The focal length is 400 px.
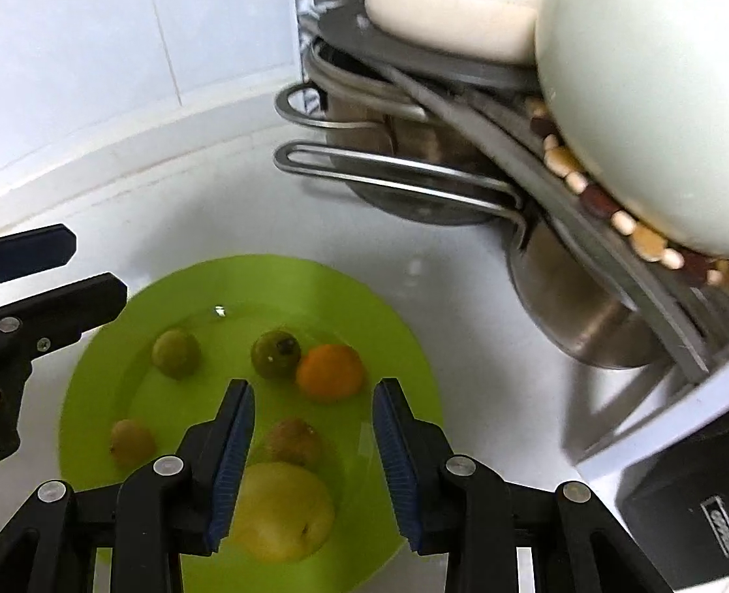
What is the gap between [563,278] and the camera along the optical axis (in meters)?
0.217

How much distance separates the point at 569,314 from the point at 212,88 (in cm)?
36.5

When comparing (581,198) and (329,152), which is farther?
(329,152)

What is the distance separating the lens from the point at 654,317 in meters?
0.121

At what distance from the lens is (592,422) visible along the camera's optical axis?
0.219 meters

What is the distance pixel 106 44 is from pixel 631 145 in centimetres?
38.2

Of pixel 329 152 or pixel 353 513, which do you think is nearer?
pixel 353 513

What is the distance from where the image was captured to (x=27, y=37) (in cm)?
19.4

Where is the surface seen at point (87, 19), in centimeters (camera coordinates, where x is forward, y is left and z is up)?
(21.8, 22.7, 23.6)

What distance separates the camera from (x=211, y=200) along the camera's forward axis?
0.321 m

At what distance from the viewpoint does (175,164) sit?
0.352 metres

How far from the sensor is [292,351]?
0.697 feet

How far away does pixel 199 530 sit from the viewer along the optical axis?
0.060 meters

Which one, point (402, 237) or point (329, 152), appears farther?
point (402, 237)

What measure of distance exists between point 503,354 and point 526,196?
0.103 meters

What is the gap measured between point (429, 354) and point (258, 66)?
12.35 inches

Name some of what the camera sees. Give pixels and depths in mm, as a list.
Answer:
- yellow pear (285, 512): 145 mm
- green plate (391, 544): 163 mm

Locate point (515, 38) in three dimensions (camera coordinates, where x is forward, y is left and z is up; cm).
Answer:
(18.0, -9.0, 14.2)
